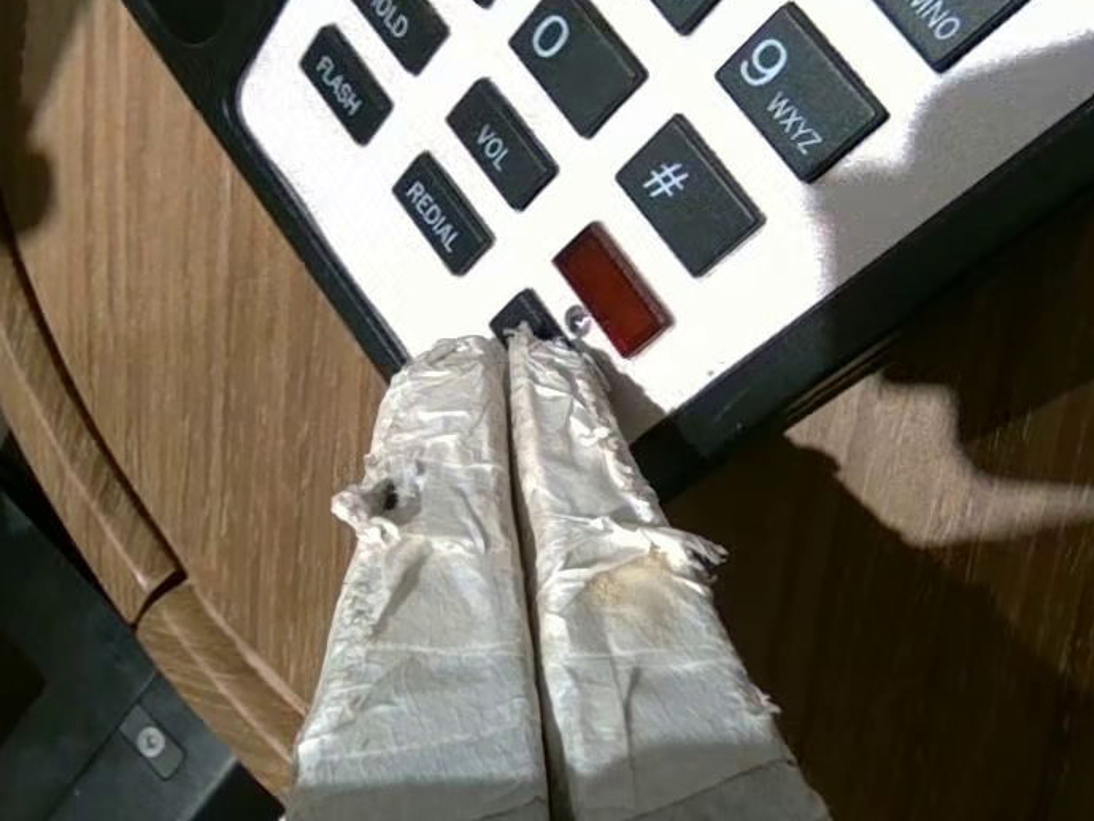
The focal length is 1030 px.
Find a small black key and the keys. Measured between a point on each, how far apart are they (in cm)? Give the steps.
Small black key: pixel (523, 313), depth ≈ 14.0 cm
Keys: pixel (597, 64), depth ≈ 12.8 cm
Offset across the image ≈ 3.1 cm
Depth offset = 14.0 - 12.8 = 1.2 cm
Straight-line distance = sqrt(offset across the image^2 + depth offset^2) = sqrt(3.1^2 + 1.2^2) = 3.3 cm
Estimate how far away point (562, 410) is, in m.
0.115
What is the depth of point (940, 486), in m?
0.139
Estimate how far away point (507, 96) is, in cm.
13.6
